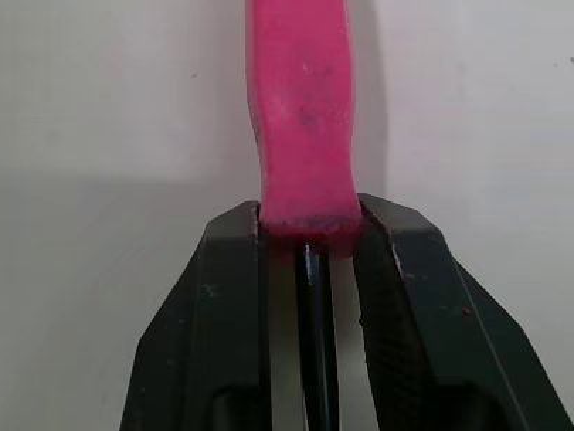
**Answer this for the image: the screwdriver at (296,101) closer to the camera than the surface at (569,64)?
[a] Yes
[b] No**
a

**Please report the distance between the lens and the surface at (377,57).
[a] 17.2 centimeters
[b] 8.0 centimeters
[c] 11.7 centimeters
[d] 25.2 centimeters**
c

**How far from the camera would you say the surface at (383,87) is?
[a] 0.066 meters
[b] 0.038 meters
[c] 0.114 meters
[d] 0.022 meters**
c

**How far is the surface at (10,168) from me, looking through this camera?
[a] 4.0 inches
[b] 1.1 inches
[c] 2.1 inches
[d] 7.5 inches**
a

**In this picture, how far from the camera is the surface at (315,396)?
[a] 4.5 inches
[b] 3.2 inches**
b

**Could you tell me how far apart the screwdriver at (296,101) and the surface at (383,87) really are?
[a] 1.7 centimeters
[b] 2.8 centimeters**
b

